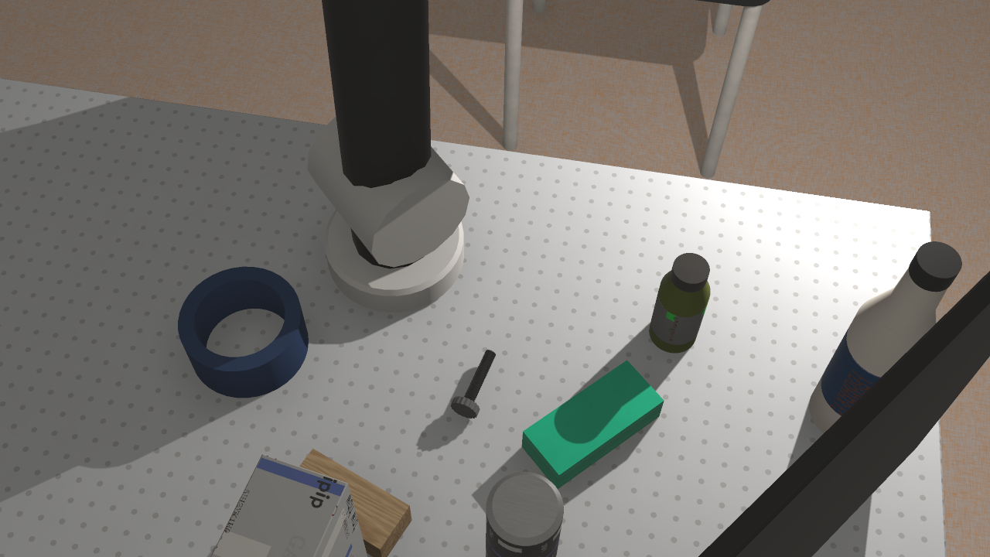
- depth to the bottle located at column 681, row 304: 90.0 cm
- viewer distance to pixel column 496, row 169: 107.3 cm
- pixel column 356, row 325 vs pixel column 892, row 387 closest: pixel column 892, row 387
